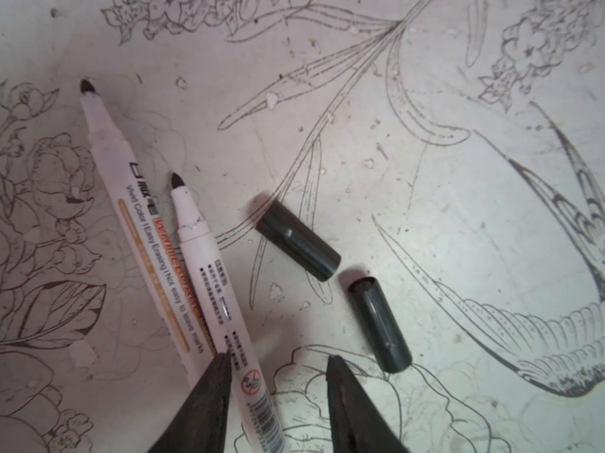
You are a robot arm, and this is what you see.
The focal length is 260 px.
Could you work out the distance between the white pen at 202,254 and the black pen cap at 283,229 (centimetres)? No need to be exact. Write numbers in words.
three centimetres
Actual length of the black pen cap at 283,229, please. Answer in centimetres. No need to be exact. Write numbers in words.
three centimetres
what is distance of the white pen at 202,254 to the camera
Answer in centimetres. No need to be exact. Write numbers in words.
ten centimetres
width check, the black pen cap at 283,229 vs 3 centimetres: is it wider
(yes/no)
no
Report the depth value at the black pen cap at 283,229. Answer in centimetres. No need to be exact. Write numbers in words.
ten centimetres
